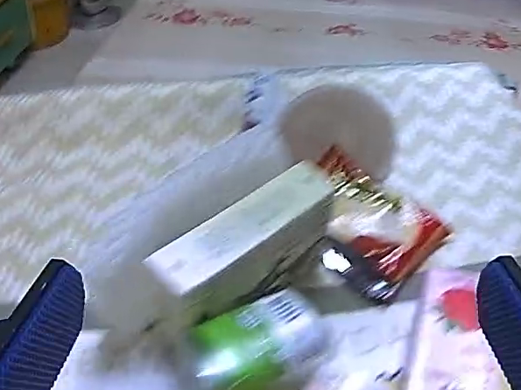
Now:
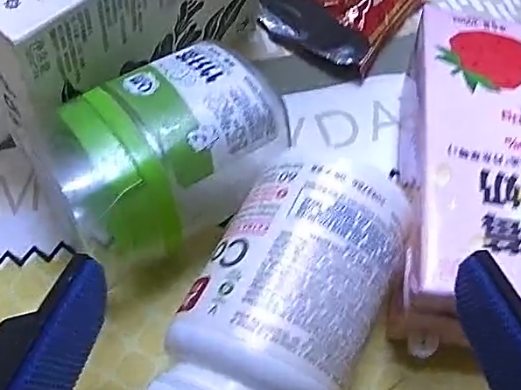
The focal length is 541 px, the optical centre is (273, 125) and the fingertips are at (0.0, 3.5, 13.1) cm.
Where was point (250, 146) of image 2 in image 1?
[310, 358]
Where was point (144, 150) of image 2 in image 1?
[249, 359]
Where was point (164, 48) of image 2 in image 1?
[261, 287]
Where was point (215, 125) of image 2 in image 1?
[291, 348]
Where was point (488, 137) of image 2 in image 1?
[451, 363]
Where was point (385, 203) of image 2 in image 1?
out of view
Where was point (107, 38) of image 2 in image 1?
[230, 285]
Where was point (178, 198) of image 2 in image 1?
[266, 386]
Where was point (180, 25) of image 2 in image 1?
[273, 271]
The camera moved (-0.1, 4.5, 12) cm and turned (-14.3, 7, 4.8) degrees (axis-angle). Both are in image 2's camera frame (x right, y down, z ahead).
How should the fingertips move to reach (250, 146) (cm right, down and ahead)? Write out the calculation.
Match in image 1: (310, 358)
Lens distortion: too large to triangulate
Estimated depth ≈ 15.2 cm
Right of the camera = (x − centre x) × depth / focal length = (250 − 273) × 15.2 / 541 = -0.6 cm
Down from the camera = (y − centre y) × depth / focal length = (146 − 125) × 15.2 / 541 = 0.6 cm
From the fingertips = (right, down, depth) − fingertips = (-0.6, 0.6, 15.2) − (0.0, 3.5, 13.1) = (-0.6, -2.9, 2.1) cm
Between the fingers? no
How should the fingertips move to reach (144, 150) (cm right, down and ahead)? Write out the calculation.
Match in image 1: (249, 359)
Lens distortion: too large to triangulate
Estimated depth ≈ 13.8 cm
Right of the camera = (x − centre x) × depth / focal length = (144 − 273) × 13.8 / 541 = -3.3 cm
Down from the camera = (y − centre y) × depth / focal length = (150 − 125) × 13.8 / 541 = 0.6 cm
From the fingertips = (right, down, depth) − fingertips = (-3.3, 0.6, 13.8) − (0.0, 3.5, 13.1) = (-3.3, -2.9, 0.7) cm
Between the fingers? no
